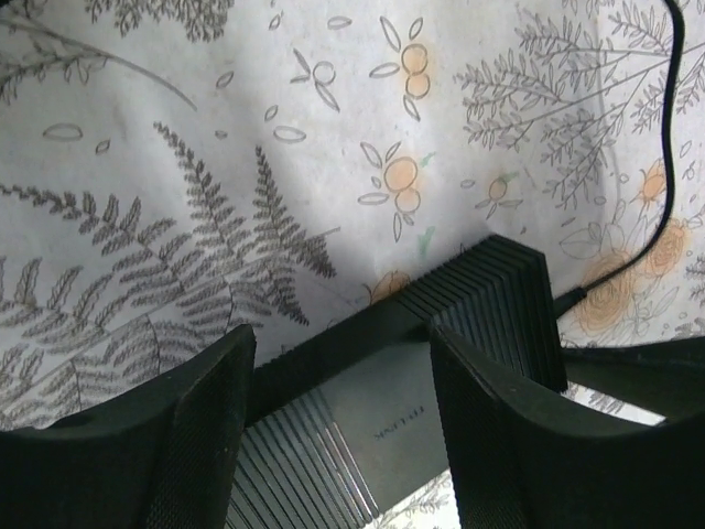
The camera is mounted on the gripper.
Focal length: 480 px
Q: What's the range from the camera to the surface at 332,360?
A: 15.3 centimeters.
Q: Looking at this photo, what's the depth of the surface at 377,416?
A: 15.6 centimeters.
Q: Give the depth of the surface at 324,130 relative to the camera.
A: 14.7 centimeters.
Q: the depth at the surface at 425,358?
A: 16.0 centimeters.
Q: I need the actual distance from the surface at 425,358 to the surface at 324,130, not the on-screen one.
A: 8.1 centimeters.
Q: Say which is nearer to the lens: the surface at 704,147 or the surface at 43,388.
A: The surface at 43,388.
